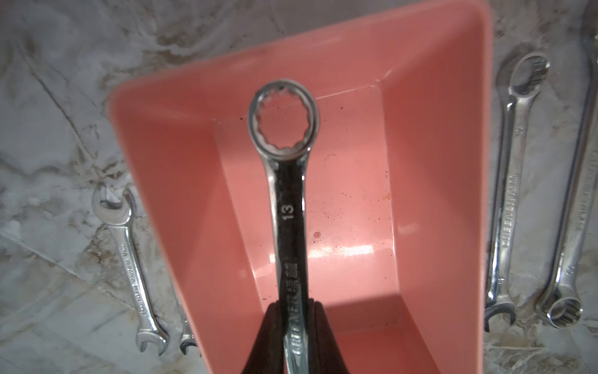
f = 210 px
Q: For the point at (539, 49) and the point at (53, 200), which is farther from the camera?
A: The point at (53, 200)
Q: Please determine how far apart the point at (156, 309) and the point at (539, 49) are. Give it in m.
A: 0.376 meters
Q: depth of the point at (156, 309)
Give it in m.
A: 0.211 meters
Q: The point at (533, 363) closer than 0.4 meters to the lens?
A: Yes
Q: From where this photo was taken, how far away is the point at (500, 295) (m)?
A: 0.196 meters
